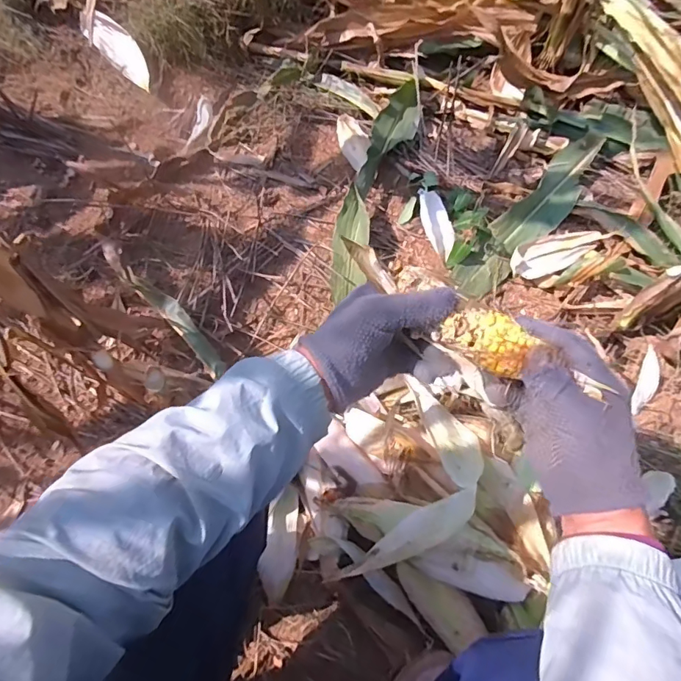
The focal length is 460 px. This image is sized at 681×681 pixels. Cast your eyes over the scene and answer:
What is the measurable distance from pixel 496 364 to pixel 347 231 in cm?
65.3

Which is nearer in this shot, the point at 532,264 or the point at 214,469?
the point at 214,469

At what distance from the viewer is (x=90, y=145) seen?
3.286 feet

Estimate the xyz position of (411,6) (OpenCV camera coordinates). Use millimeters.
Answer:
(185, -882, 1205)

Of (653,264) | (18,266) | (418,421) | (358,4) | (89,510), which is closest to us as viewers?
(89,510)

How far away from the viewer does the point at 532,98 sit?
1.149 metres

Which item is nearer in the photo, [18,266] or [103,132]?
[18,266]

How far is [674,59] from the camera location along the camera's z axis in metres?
0.935

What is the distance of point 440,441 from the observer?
719mm

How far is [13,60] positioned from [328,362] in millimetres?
1288

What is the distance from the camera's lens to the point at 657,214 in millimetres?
942

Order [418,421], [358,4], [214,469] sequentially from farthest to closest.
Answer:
1. [358,4]
2. [418,421]
3. [214,469]

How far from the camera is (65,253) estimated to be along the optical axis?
89.7 cm

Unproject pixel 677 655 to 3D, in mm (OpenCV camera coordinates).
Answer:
(174, 163, 251)

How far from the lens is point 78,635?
0.214m

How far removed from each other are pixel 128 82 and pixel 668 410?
1.344 m

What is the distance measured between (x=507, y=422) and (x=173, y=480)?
0.262 meters

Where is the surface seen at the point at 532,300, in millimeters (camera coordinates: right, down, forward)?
(395, -83, 966)

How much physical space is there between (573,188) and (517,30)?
1.548ft

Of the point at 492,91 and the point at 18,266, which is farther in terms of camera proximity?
the point at 492,91

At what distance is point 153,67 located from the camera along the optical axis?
1.046 m

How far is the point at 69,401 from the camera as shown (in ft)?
2.544

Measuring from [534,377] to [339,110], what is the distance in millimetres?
965
